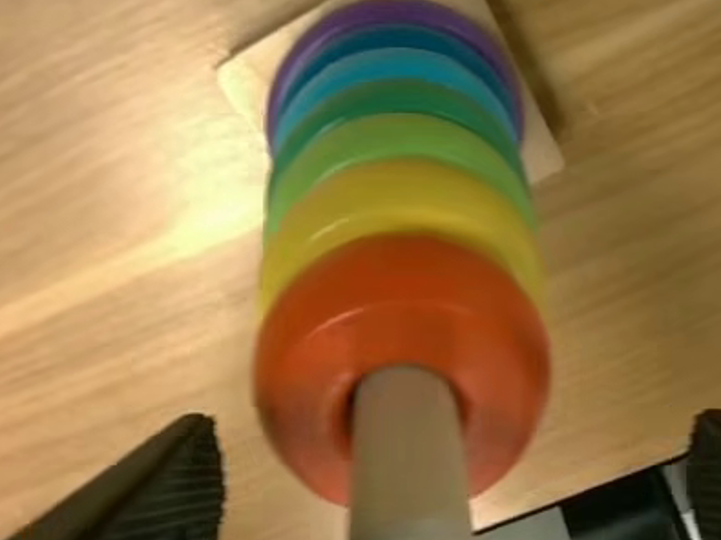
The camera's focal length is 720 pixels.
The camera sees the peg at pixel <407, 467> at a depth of 8.2 cm.
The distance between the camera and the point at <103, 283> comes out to 27.9 cm.
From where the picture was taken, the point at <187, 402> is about 30.3 cm away.
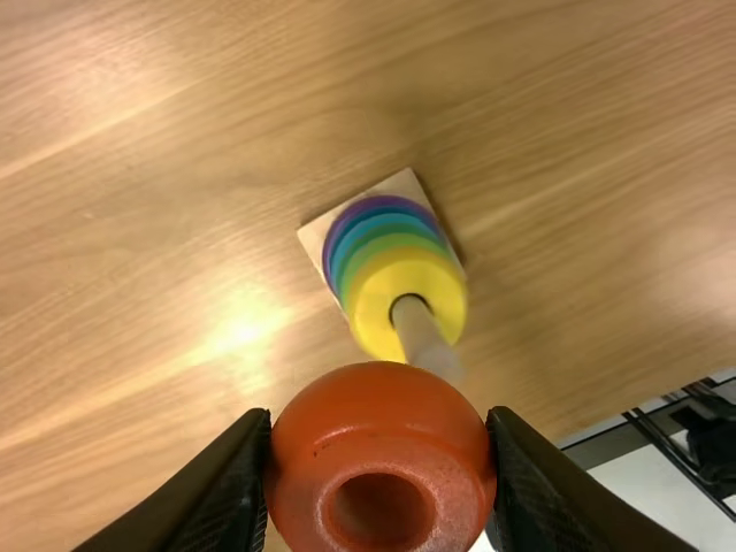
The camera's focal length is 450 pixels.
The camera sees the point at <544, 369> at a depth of 33.8 cm.
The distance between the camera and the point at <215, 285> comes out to 31.0 cm.
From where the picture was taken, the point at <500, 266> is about 31.9 cm away.
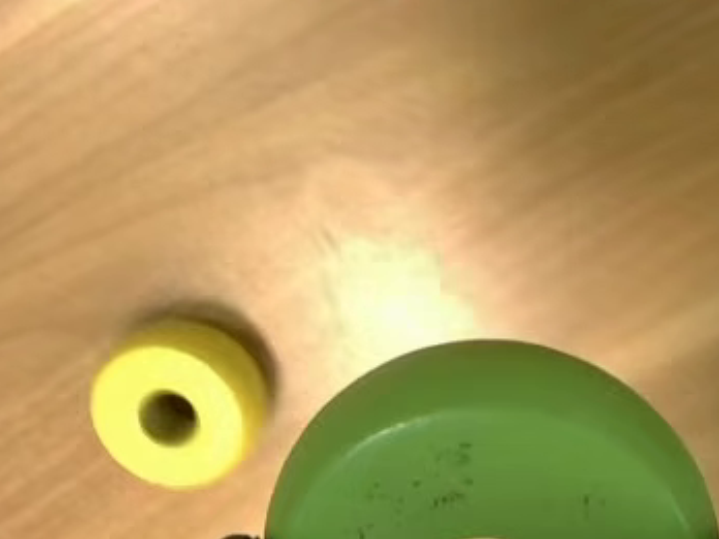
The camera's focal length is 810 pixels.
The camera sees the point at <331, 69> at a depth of 21.9 cm.
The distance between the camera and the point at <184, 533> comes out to 26.8 cm.
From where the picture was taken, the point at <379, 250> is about 23.0 cm away.
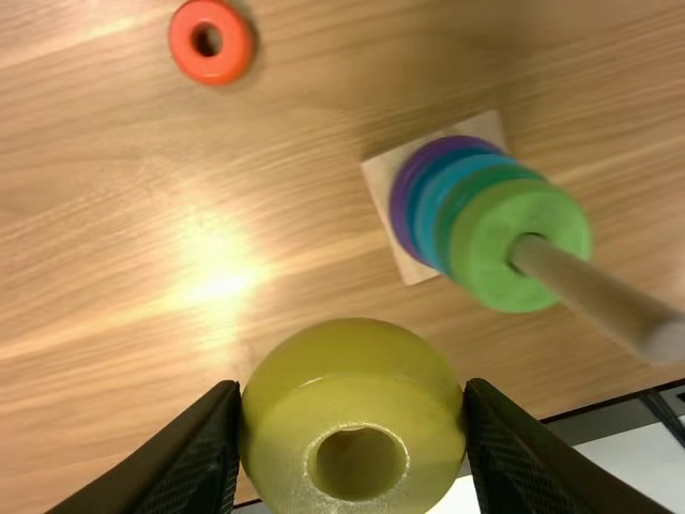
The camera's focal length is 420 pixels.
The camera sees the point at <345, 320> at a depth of 8.9 cm.
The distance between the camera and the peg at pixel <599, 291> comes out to 11.1 cm.
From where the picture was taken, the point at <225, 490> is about 8.0 cm away.
